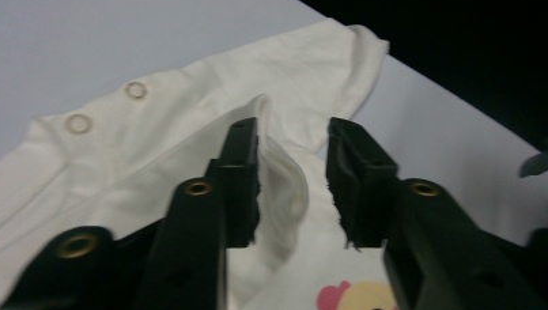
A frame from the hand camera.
The estimated depth of point column 396, row 68 from the camera is 30.7 cm.
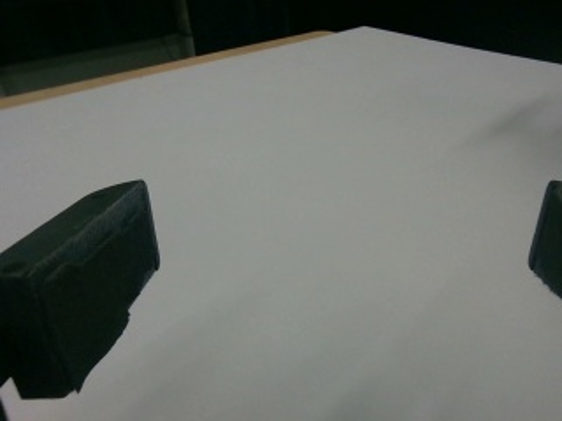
The estimated depth of point column 373, row 307 from the camera is 16.3 cm.
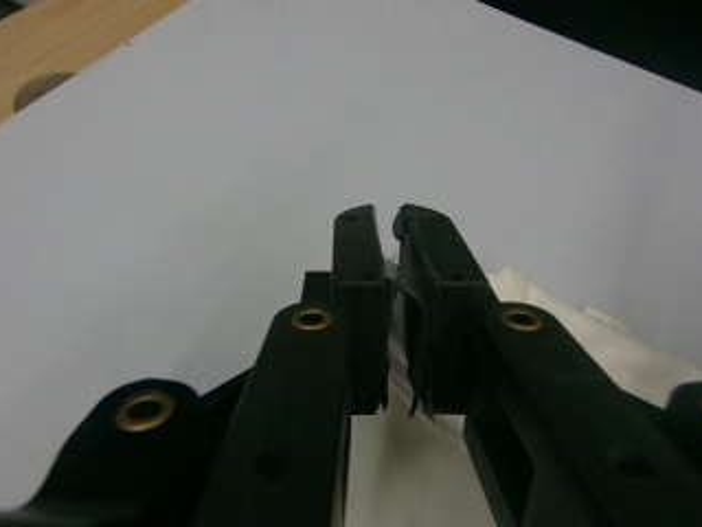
The estimated depth of point column 571, row 220 from the camera is 25.1 cm.
